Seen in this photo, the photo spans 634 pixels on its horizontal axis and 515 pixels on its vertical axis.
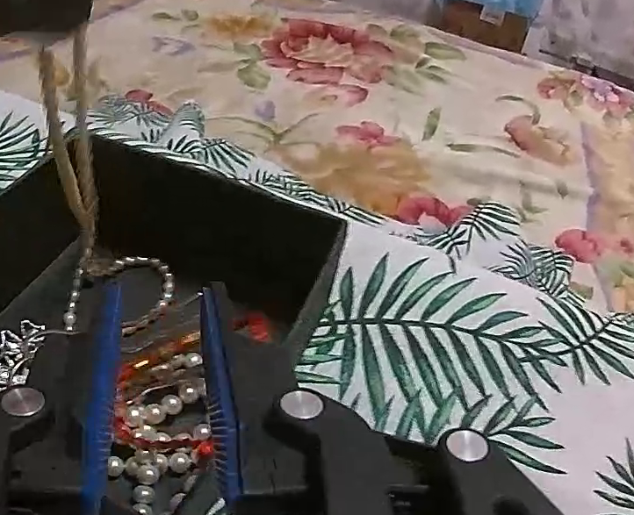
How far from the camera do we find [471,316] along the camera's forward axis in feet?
0.82

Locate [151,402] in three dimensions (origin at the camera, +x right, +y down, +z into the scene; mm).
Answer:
(-57, 54, 187)

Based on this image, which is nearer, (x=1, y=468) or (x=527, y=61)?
(x=1, y=468)

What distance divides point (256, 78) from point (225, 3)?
0.34 metres

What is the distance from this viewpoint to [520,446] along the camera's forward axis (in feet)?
0.68

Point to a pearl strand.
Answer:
(147, 471)

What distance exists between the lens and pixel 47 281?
8.81 inches

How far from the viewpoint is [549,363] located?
0.23 m

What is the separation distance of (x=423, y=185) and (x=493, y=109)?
0.34m

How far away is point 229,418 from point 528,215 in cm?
76.7

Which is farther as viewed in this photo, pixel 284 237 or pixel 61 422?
pixel 284 237

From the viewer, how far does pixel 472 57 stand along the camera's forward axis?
1127 millimetres

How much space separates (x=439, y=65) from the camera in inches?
42.73

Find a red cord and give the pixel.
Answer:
(253, 325)

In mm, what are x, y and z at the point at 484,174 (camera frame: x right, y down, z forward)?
(272, -121, 831)

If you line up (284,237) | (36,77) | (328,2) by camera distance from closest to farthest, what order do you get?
(284,237) < (36,77) < (328,2)

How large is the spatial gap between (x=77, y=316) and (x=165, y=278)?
43 millimetres

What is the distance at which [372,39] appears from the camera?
112.3 centimetres

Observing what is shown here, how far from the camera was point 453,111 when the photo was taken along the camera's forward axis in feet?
3.17
